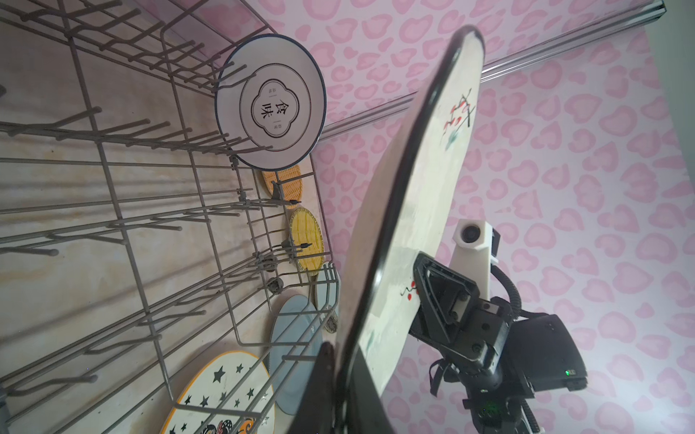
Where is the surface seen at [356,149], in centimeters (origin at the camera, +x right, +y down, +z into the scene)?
(6.4, -22.3, 86.0)

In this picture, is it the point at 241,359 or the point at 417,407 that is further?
the point at 417,407

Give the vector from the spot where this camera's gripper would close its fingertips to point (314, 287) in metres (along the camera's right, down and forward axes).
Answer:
(-0.066, 0.138, 0.603)

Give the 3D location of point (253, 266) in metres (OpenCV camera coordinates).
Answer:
(-0.157, 0.086, 0.455)

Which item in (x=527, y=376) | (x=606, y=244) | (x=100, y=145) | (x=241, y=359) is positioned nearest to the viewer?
(x=527, y=376)

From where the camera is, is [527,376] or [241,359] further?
[241,359]

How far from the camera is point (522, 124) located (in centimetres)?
68.7

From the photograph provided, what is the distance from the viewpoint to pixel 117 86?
0.31 metres

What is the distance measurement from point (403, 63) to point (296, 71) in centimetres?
37.7

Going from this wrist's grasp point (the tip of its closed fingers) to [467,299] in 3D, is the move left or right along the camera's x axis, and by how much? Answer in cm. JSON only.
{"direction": "right", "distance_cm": 12.6}

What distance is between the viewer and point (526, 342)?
0.26 metres

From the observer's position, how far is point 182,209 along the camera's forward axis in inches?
13.99

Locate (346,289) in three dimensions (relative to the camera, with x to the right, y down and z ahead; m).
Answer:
(0.002, 0.021, 0.074)

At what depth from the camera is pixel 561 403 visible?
0.64m

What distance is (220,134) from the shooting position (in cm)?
42.9

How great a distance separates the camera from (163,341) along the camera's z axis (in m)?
0.31

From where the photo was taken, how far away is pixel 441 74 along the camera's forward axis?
6.7 cm

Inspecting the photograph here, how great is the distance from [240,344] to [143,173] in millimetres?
275

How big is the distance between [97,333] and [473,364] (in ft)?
1.22

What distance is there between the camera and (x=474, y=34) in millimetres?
86

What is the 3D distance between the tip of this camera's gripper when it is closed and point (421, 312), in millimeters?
163

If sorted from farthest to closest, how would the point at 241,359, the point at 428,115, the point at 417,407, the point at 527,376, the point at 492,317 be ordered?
the point at 417,407, the point at 241,359, the point at 527,376, the point at 492,317, the point at 428,115

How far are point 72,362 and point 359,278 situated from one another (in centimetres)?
33.1

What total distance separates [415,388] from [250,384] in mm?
853

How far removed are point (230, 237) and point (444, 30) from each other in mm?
631

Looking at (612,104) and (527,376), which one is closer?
(527,376)

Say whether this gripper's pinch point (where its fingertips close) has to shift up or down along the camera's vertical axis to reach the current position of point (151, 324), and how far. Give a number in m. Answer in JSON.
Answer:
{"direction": "down", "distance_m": 0.062}
